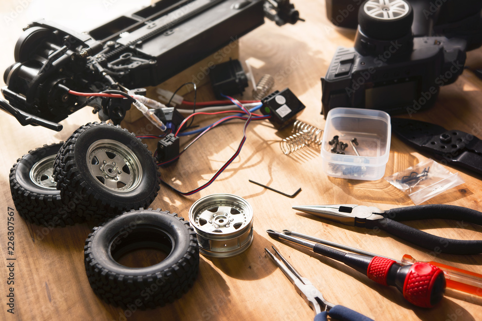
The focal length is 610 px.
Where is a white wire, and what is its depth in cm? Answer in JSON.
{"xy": [216, 108], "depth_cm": 64.1}
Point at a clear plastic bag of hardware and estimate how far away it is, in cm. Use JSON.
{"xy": [424, 181], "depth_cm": 56.5}
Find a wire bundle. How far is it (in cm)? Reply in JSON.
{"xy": [201, 130], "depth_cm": 62.0}
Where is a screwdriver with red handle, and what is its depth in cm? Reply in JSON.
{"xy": [386, 271], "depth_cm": 47.2}
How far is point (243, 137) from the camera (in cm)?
60.2
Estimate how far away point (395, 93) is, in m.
0.611
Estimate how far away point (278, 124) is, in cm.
62.2
